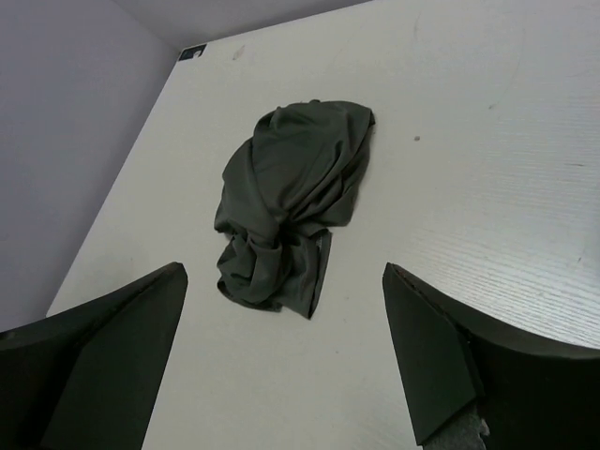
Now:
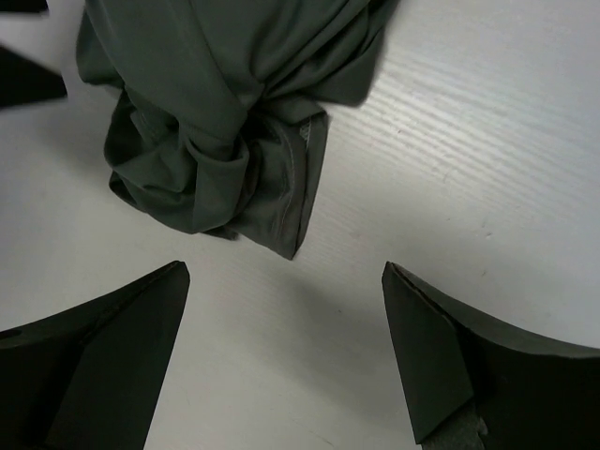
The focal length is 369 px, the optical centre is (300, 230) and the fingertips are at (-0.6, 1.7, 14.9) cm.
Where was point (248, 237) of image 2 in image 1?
[285, 306]
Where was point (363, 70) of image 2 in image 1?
[344, 204]
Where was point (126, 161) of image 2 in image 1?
[224, 262]
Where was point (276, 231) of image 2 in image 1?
[298, 295]
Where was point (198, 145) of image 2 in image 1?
[254, 241]
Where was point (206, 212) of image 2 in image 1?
[258, 281]
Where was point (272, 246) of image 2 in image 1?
[297, 308]
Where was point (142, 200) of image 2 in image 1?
[231, 287]
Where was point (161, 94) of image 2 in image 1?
[240, 218]
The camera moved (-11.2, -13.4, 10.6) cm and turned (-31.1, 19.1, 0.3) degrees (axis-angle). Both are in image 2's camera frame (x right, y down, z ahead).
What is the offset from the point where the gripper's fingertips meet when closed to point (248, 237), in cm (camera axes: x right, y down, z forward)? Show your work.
Match in image 1: (285, 306)
Lens distortion: small
With the camera's turn undone = (285, 306) rotated by (31.1, -19.1, -0.3) degrees = (148, 96)
Disparity in y = 96 − 237 = -141 px
Pixels from centre = 96 − 230 = -134 px
Depth = (focal length × move down − pixels from centre × move ahead) ÷ disparity = (369 × (-13.4) − (-134) × 10.6) ÷ (-141) = (-4944.6 − (-1420.4)) ÷ (-141) = -3524.2 ÷ (-141) = 25.0 cm
Right of the camera = (x − centre x) × depth ÷ focal length = (248 − 300) × 25.0 ÷ 369 = -3.5 cm
Down from the camera = (y − centre y) × depth ÷ focal length = (237 − 230) × 25.0 ÷ 369 = 0.5 cm
Offset = (right, down, depth) − fingertips = (-3.5, 0.5, 25.0) − (-0.6, 1.7, 14.9) = (-2.9, -1.2, 10.1) cm
Is that point where the fingertips would close? no
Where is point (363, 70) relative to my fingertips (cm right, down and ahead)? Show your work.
Match in image 1: (344, 204)
Lens distortion: small
With the camera's turn undone = (344, 204) rotated by (31.1, -19.1, -0.3) degrees = (211, -35)
Disparity in x = 211 − 363 = -152 px
Pixels from centre = 211 − 300 = -89 px
Depth = (focal length × move right − pixels from centre × move ahead) ÷ disparity = (369 × (-11.2) − (-89) × 10.6) ÷ (-152) = (-4132.8 − (-943.4)) ÷ (-152) = -3189.4 ÷ (-152) = 21.0 cm
Right of the camera = (x − centre x) × depth ÷ focal length = (363 − 300) × 21.0 ÷ 369 = 3.6 cm
Down from the camera = (y − centre y) × depth ÷ focal length = (70 − 230) × 21.0 ÷ 369 = -9.1 cm
Offset = (right, down, depth) − fingertips = (3.6, -9.1, 21.0) − (-0.6, 1.7, 14.9) = (4.2, -10.8, 6.1) cm
Is that point where the fingertips would close? no
